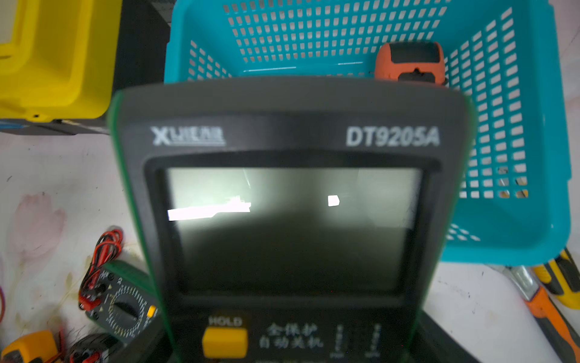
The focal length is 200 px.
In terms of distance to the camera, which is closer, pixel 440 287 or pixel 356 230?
pixel 356 230

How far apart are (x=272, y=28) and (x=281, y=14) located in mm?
20

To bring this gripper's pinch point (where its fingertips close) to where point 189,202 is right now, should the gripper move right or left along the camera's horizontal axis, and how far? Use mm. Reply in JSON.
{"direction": "left", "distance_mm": 27}

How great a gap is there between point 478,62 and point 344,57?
14.7cm

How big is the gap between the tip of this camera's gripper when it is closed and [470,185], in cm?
24.7

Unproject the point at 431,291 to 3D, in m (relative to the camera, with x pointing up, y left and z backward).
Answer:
(-0.134, -0.184, -0.258)

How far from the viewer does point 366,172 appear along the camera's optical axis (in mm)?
51

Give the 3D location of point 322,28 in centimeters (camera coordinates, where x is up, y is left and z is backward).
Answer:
(16.9, -4.2, -24.6)

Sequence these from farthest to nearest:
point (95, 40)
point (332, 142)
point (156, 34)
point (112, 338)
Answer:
point (112, 338), point (156, 34), point (95, 40), point (332, 142)

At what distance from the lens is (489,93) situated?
0.206m

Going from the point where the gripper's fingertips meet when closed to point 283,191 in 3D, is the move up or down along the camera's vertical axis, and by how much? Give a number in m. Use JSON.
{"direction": "up", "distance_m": 0.047}

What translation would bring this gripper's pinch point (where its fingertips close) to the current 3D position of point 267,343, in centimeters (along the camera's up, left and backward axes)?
(0.2, 0.7, 3.1)

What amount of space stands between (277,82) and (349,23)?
0.255 meters

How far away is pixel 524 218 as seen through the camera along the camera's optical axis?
173 mm

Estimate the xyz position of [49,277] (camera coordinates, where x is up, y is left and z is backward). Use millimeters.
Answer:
(-158, 405, -345)

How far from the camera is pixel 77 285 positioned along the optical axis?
337mm

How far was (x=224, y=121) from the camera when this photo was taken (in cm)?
4.7

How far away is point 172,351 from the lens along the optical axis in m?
0.072

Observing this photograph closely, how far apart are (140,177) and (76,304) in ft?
1.516

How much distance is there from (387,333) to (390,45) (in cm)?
28.4

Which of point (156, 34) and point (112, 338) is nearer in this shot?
point (156, 34)

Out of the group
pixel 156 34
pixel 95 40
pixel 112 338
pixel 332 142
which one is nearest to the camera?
pixel 332 142

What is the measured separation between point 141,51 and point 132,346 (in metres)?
0.271

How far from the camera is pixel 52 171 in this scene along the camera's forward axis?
14.32 inches

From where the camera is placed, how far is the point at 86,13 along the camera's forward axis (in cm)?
17.8

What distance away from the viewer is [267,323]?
0.062 m

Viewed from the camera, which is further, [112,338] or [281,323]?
[112,338]
